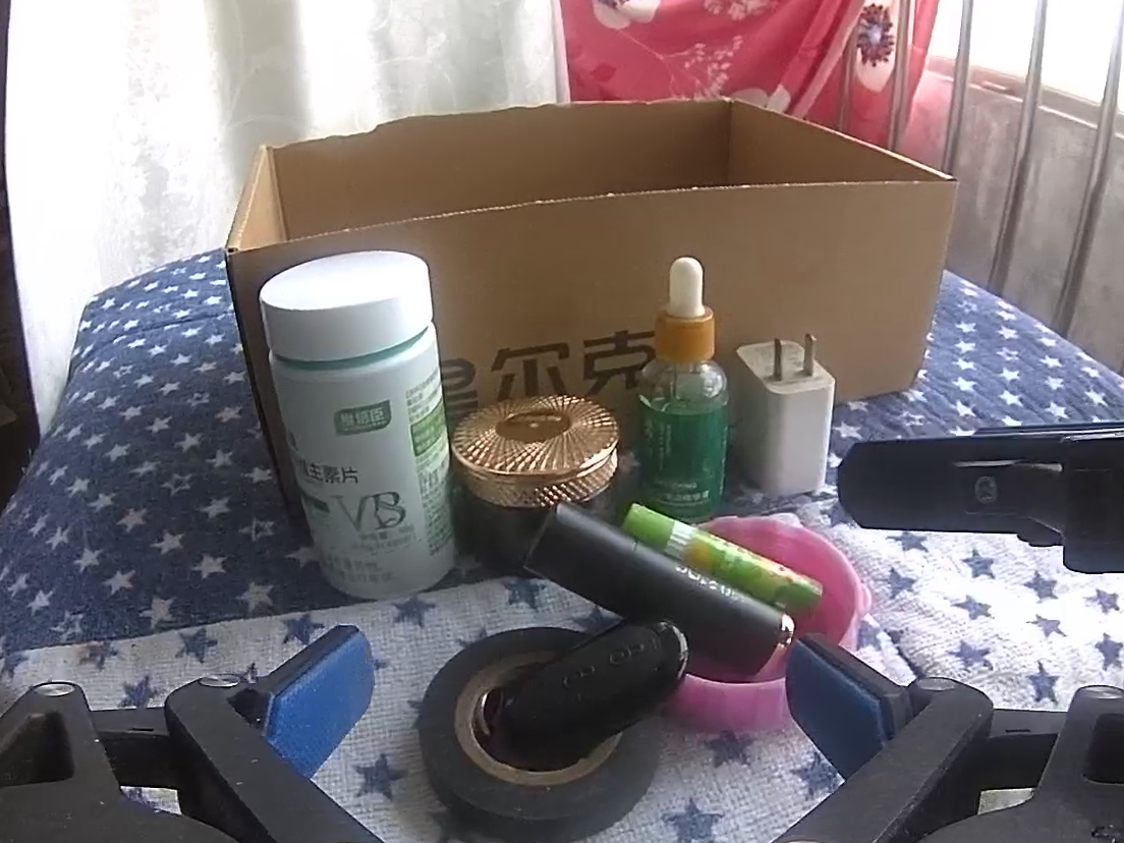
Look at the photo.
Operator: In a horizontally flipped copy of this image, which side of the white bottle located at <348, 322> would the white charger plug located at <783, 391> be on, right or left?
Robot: left
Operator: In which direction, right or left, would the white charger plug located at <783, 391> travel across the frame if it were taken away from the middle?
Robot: right
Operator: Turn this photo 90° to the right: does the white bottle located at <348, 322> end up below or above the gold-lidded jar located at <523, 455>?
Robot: above
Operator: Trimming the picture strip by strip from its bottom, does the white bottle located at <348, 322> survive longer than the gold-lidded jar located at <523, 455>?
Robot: yes
